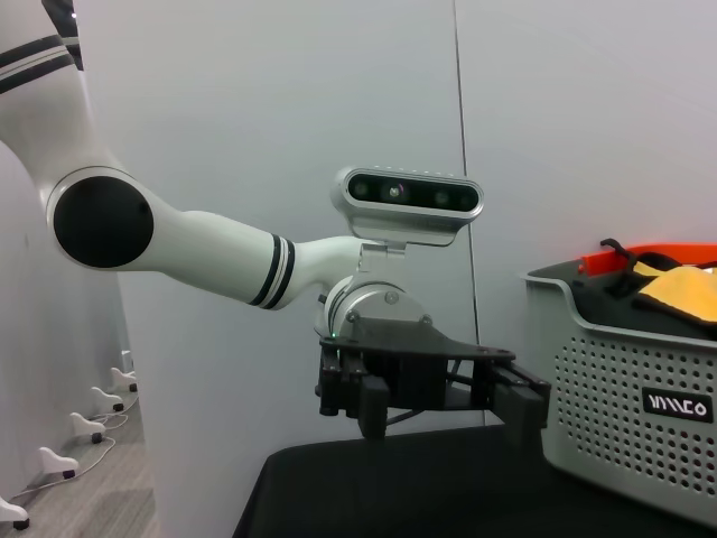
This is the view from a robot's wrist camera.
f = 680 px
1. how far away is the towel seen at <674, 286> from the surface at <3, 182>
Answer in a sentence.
From the surface at <3, 182> to the towel seen at <674, 286> it is 286.0 cm.
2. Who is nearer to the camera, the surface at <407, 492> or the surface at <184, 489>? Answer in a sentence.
Of the surface at <407, 492> and the surface at <184, 489>, the shallower in depth is the surface at <407, 492>.
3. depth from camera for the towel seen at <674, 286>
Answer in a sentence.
Looking through the camera, the towel seen at <674, 286> is about 59.7 cm away.
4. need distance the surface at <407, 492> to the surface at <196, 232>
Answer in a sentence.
distance from the surface at <407, 492> to the surface at <196, 232> is roughly 35.2 cm
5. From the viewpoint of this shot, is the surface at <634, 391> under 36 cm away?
No.
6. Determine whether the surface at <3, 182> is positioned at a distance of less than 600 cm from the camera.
Yes.
